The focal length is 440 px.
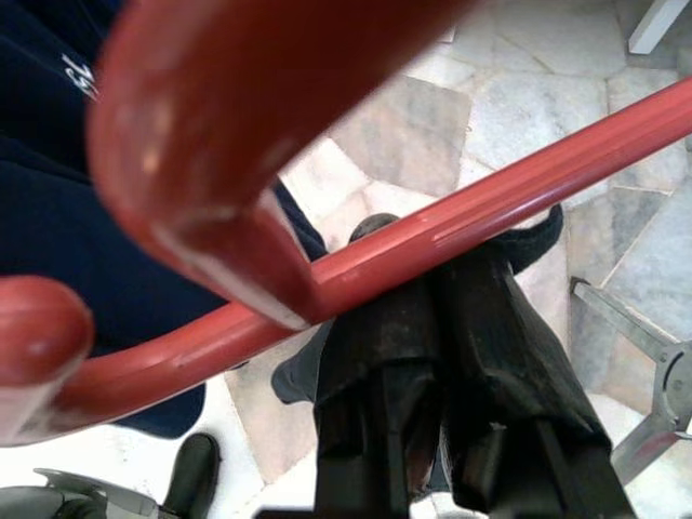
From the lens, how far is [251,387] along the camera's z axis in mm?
695

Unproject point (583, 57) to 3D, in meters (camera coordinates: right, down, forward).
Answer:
(0.464, -0.386, 0.857)

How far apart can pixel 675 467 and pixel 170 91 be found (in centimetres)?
82.4

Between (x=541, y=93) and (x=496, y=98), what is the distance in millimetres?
85

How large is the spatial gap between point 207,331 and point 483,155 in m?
0.806

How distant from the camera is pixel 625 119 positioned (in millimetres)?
68

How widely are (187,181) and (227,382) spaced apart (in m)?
0.707

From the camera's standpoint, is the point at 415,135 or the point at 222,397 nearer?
the point at 222,397

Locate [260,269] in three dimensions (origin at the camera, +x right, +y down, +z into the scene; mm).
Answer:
(-13, 2, 67)

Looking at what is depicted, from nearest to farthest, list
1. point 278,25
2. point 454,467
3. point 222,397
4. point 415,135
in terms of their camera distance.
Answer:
point 278,25 < point 454,467 < point 222,397 < point 415,135

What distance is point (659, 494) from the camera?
618mm

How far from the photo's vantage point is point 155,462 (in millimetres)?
669

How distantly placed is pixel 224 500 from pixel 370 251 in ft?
2.324

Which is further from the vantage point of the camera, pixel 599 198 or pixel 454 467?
pixel 599 198

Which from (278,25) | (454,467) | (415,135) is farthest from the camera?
(415,135)

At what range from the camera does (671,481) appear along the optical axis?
2.040ft

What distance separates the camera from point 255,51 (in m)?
0.044

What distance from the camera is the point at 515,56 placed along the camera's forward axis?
86.9 centimetres

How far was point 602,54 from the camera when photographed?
0.856 m

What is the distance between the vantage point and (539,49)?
871 millimetres

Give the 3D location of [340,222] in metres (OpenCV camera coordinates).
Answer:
(-0.011, -0.057, 0.777)

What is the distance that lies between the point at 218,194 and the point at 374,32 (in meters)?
0.025

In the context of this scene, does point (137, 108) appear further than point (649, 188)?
No
